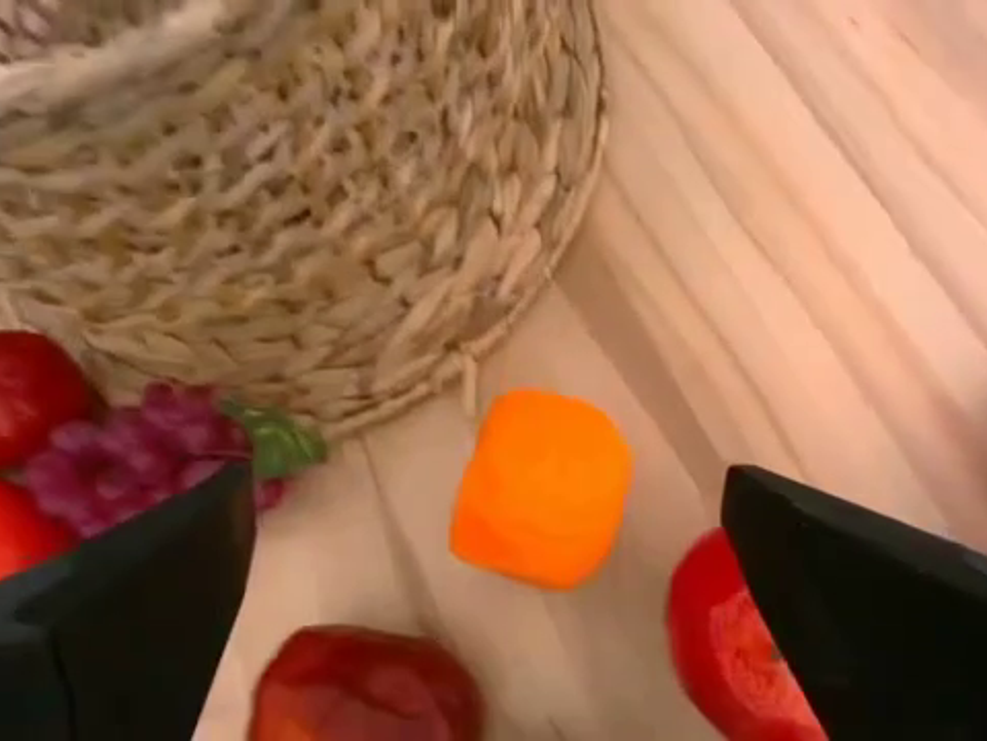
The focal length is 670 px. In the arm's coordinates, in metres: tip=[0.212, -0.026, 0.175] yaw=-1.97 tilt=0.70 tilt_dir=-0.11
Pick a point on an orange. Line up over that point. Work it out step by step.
Orange: pixel (545, 484)
Where the gripper would land: (554, 536)
Error right in the picture ≈ -0.002 m
Error up in the picture ≈ 0.017 m
Picture right, in the arm's axes = (cos(yaw), sin(yaw)) = (cos(-1.97), sin(-1.97)) = (-0.389, -0.921)
Picture up, in the arm's axes = (-sin(yaw), cos(yaw)) = (0.921, -0.389)
Move = error right × picture right + error up × picture up = -0.002 × (-0.389, -0.921) + 0.017 × (0.921, -0.389) = (0.016, -0.005) m
Target = tip + move = (0.212, -0.026) + (0.016, -0.005) = (0.228, -0.031) m
Distance to move = √(0.016² + (-0.005)²) = 0.017 m
Lined up before moving (within 0.02 m)? 0.017 < 0.02, so yes
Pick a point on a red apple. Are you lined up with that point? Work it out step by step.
Red apple: pixel (11, 390)
Where the gripper would land: (554, 536)
Error right in the picture ≈ -0.232 m
Error up in the picture ≈ 0.064 m
Picture right, in the arm's axes = (cos(yaw), sin(yaw)) = (cos(-1.97), sin(-1.97)) = (-0.389, -0.921)
Picture up, in the arm's axes = (-sin(yaw), cos(yaw)) = (0.921, -0.389)
Move = error right × picture right + error up × picture up = -0.232 × (-0.389, -0.921) + 0.064 × (0.921, -0.389) = (0.149, 0.189) m
Target = tip + move = (0.212, -0.026) + (0.149, 0.189) = (0.361, 0.163) m
Distance to move = √(0.149² + 0.189²) = 0.241 m
Lined up (within 0.02 m)? 0.241 ≥ 0.02, so no
